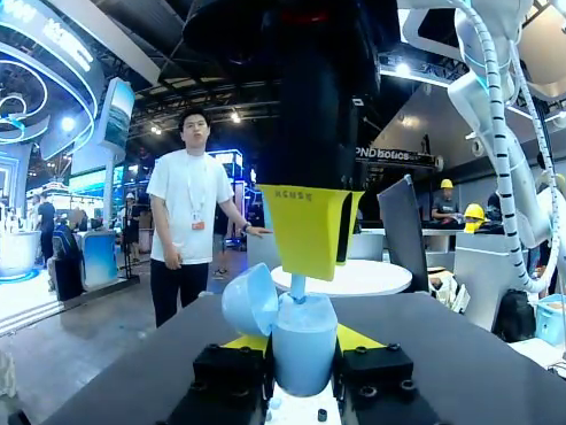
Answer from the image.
Could you estimate how far pixel 149,163 is from the camera in feet?
Answer: Roughly 18.3 ft.
What distance separates pixel 152,205 from the camera in feet?
Answer: Roughly 3.7 ft.
Along the viewing direction, how far away is pixel 193,140 in feet?
Answer: Roughly 4.0 ft.
Answer this for the image: pixel 169,122 closer to the camera than pixel 312,191?
Answer: No.
What's the distance between pixel 180,162 and pixel 149,163 in feet?
Answer: Roughly 17.6 ft.
Estimate the camera's range to pixel 167,216. In feet, please.
Answer: Roughly 3.8 ft.
